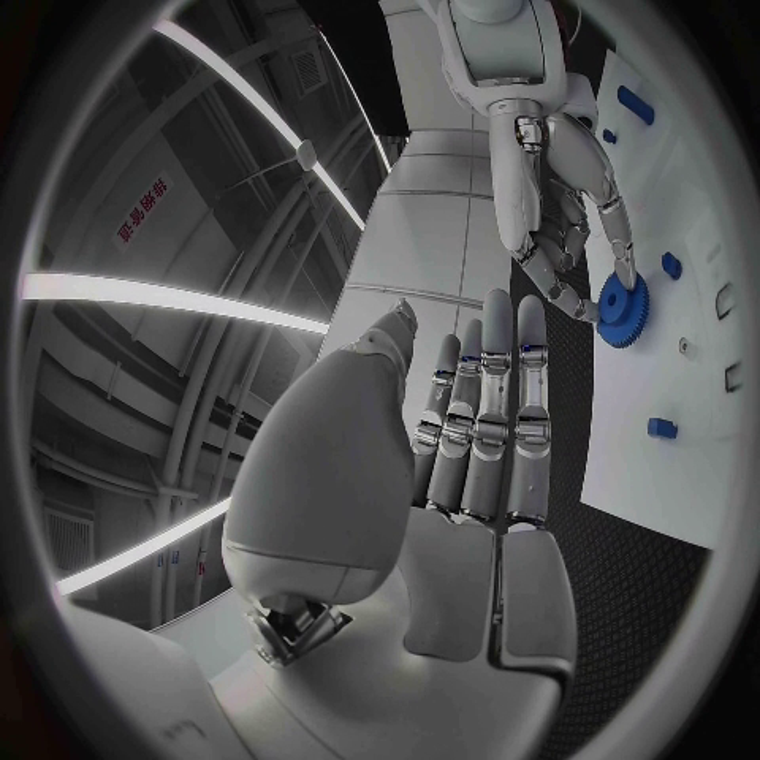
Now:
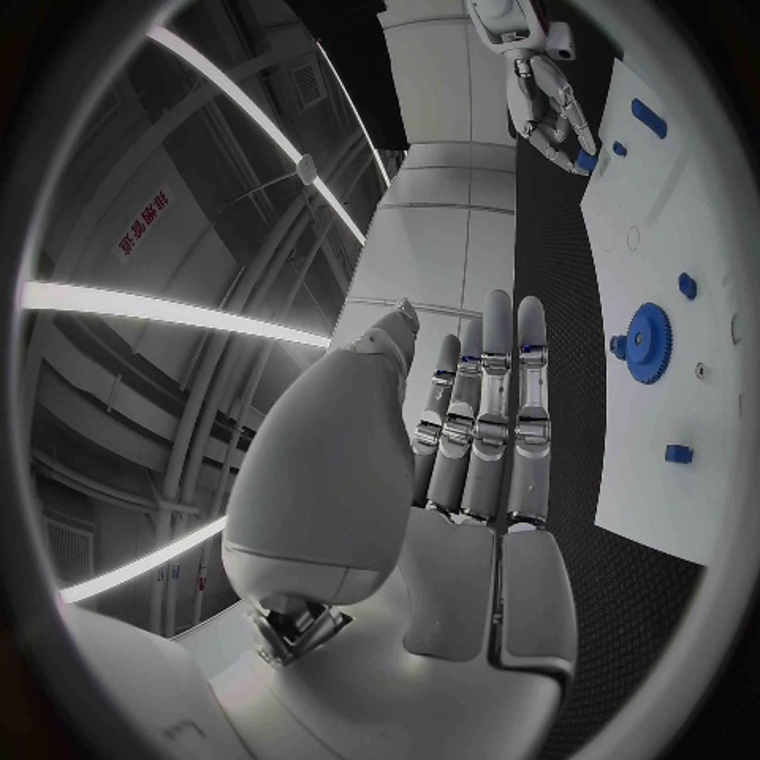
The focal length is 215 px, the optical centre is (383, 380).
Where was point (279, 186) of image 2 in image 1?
[278, 171]
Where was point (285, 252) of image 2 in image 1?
[285, 238]
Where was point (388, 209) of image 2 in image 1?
[388, 196]
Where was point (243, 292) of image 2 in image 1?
[241, 277]
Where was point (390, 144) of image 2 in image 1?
[391, 131]
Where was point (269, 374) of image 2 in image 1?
[268, 359]
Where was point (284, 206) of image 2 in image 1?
[283, 192]
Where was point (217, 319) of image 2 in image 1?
[216, 304]
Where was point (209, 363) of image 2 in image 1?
[208, 349]
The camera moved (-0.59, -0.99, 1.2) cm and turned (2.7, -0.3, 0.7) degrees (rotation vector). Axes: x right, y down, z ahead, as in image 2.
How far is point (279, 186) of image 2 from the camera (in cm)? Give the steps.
Same point in image 1: (278, 171)
Lens distortion: too large to triangulate
Estimated depth ≈ 206.7 cm
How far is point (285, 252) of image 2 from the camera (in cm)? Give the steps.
Same point in image 1: (285, 238)
Lens distortion: too large to triangulate
Estimated depth ≈ 204.4 cm
